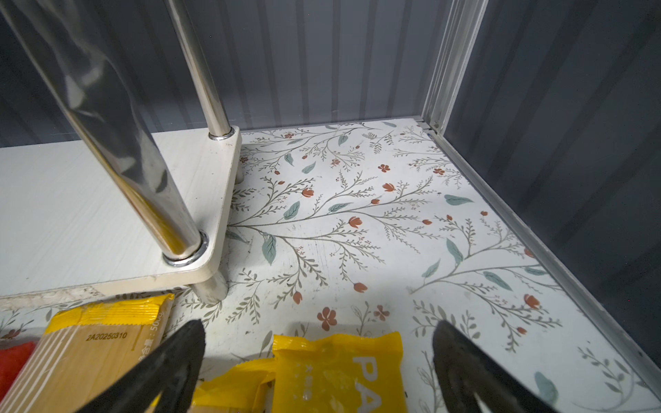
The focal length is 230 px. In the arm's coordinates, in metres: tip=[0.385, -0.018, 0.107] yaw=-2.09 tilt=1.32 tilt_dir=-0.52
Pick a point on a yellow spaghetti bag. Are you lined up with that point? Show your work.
Yellow spaghetti bag: at (338, 373)
Going straight down, the gripper lands at: (317, 384)
Error right in the image ~ 0.013 m
Error up in the image ~ 0.005 m
Image right, in the arm's axes = (cos(yaw), sin(yaw)) = (cos(-2.09), sin(-2.09)) = (-0.496, -0.868)
Image up, in the arm's axes = (-sin(yaw), cos(yaw)) = (0.868, -0.496)
Move = error right * image right + error up * image up = 0.013 * (-0.496, -0.868) + 0.005 * (0.868, -0.496) = (-0.002, -0.014) m
Target = tip + move = (0.385, -0.018) + (-0.002, -0.014) = (0.383, -0.032) m
Length of the move = sqrt((-0.002)**2 + (-0.014)**2) = 0.014 m
Lined up (within 0.02 m)? 0.014 < 0.02, so yes
